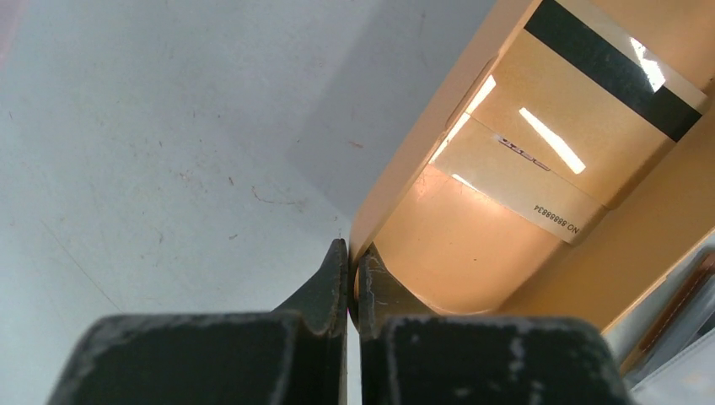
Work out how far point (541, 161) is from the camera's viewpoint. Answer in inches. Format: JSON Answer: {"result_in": 5.8}
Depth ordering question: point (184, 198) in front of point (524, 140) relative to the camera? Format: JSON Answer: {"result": false}
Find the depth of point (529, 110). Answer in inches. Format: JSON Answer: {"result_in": 5.6}
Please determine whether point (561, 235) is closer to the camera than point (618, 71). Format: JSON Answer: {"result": false}
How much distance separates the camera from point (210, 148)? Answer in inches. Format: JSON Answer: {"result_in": 9.4}
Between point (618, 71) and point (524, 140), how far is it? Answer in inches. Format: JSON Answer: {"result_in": 1.6}
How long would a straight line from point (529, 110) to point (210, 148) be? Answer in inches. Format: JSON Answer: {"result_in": 7.6}
